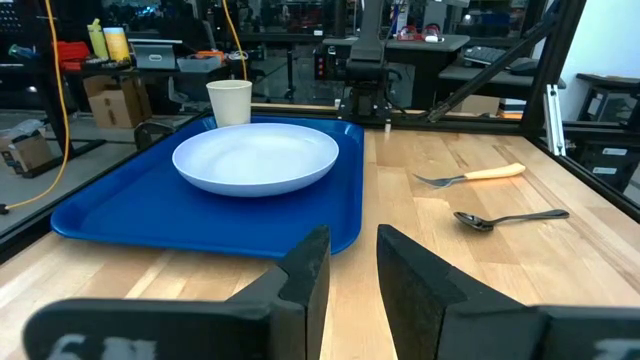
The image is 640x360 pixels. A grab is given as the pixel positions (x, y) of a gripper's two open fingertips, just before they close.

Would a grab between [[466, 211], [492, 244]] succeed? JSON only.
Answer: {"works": true}

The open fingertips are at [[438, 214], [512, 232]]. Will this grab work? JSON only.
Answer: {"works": true}

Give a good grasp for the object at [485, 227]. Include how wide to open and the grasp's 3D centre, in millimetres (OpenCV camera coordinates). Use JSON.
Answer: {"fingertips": [[448, 217], [499, 231]], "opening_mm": 59, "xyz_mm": [184, 51, 394]}

